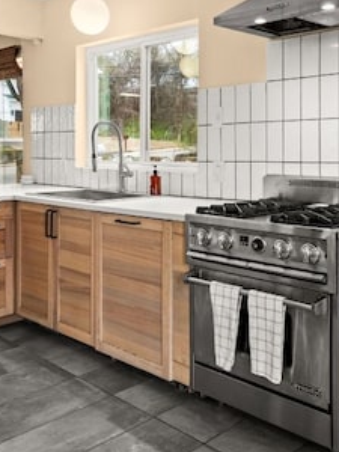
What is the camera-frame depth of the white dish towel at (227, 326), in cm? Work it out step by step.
Edges: (222, 282), (230, 371)
Real size across the line of sight: about 36.4 cm
Size in pixels = sqrt((230 - 222)^2 + (371 - 282)^2) = 89 px
Focal length: about 540 px
Distance from the camera = focal length * real size / size in pixels = 540 * 36.4 / 89 = 220.9 cm
